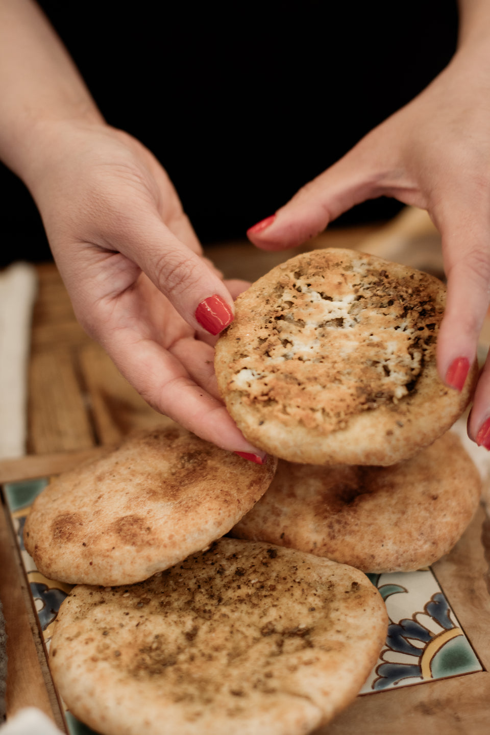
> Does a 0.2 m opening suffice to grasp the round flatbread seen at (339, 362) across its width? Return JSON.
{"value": true}
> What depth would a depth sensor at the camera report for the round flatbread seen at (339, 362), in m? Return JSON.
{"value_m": 0.385}
